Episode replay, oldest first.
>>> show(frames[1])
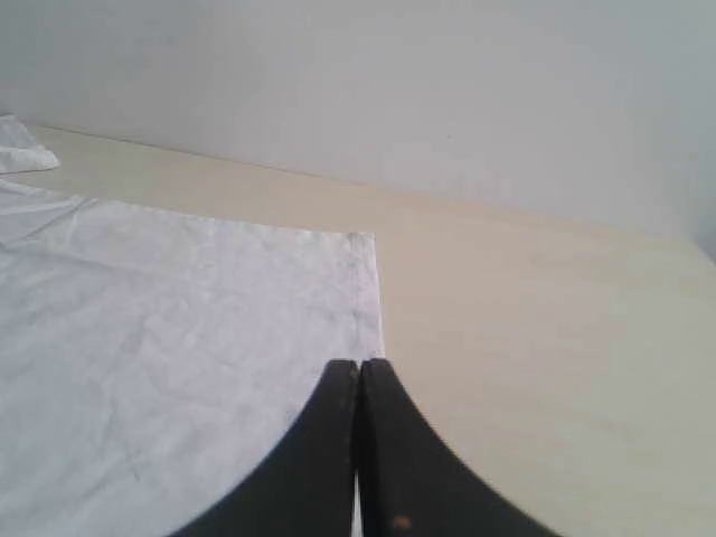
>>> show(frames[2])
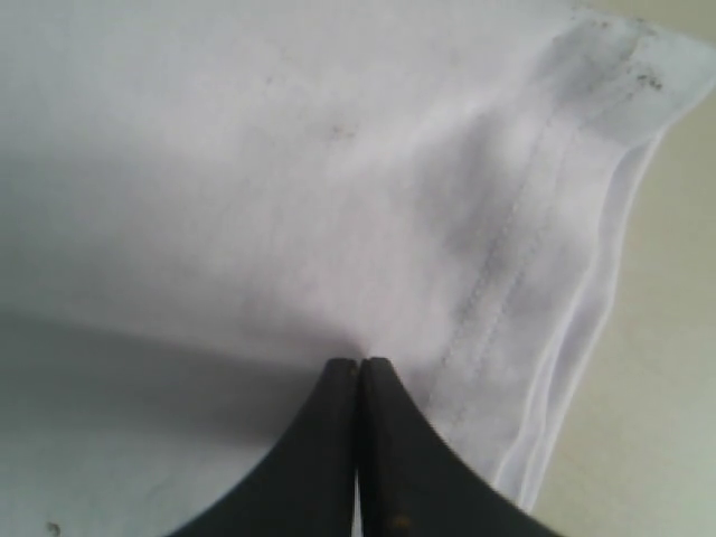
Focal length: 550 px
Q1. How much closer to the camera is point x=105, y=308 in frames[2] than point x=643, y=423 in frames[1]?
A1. 11.1 inches

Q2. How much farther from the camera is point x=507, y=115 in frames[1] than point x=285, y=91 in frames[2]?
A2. 18.9 inches

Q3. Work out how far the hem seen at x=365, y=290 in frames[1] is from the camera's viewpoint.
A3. 18.3 inches

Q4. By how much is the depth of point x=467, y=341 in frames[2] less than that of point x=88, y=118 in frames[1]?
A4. 20.2 inches

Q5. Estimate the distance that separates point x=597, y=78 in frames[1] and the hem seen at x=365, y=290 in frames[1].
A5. 13.1 inches

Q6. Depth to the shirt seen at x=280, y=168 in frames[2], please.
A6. 4.6 inches

